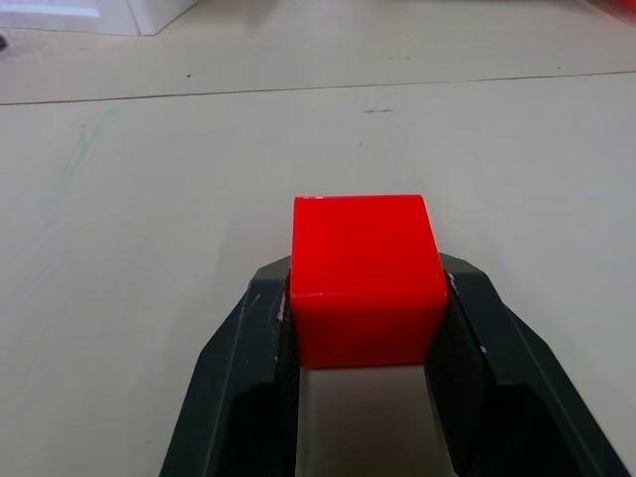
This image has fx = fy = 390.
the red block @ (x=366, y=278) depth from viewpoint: 7 cm
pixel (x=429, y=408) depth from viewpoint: 8 cm
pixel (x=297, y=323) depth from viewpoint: 7 cm
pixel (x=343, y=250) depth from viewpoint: 7 cm
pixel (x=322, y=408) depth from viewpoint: 8 cm
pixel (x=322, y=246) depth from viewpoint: 8 cm
